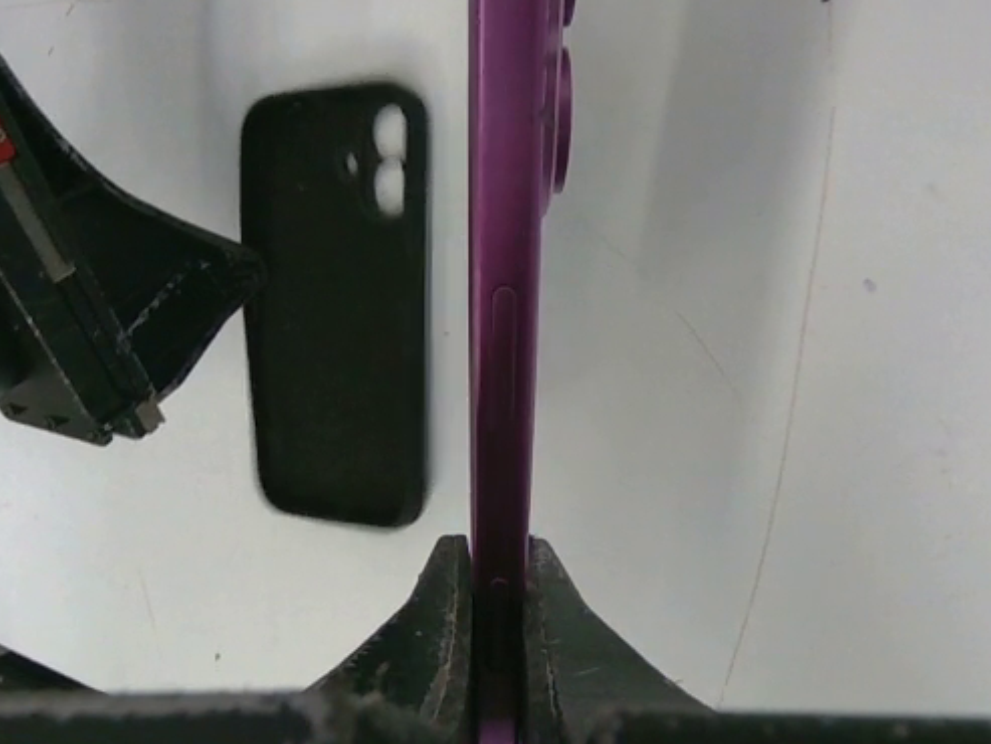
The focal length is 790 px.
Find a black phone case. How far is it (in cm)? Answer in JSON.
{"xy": [334, 324], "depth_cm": 29.1}
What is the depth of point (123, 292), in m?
0.233
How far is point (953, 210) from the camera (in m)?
0.206
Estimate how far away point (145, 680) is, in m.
0.372
